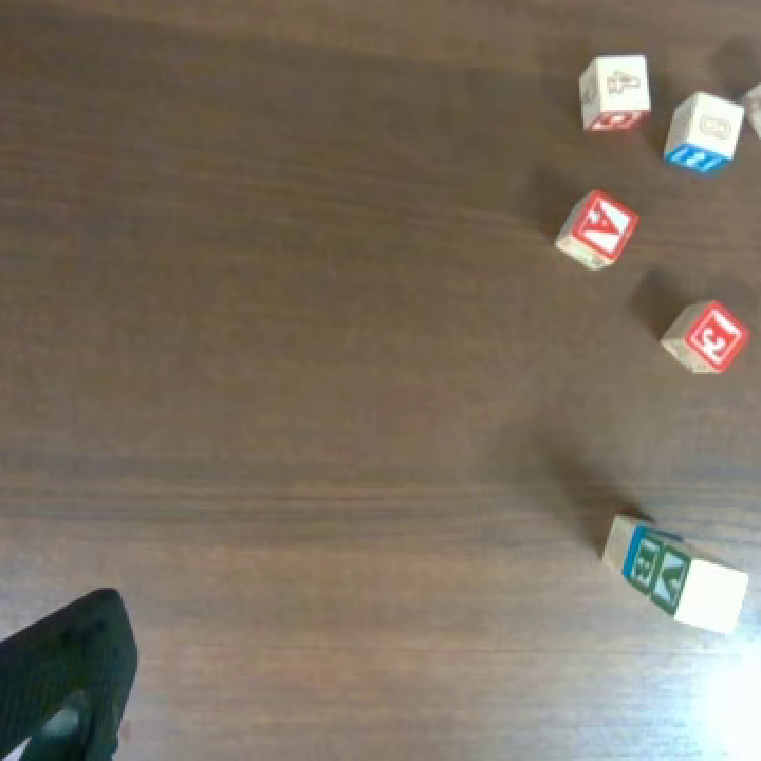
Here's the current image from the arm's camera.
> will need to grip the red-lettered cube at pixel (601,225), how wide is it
3.4 cm
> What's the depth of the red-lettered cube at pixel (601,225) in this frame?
37.3 cm
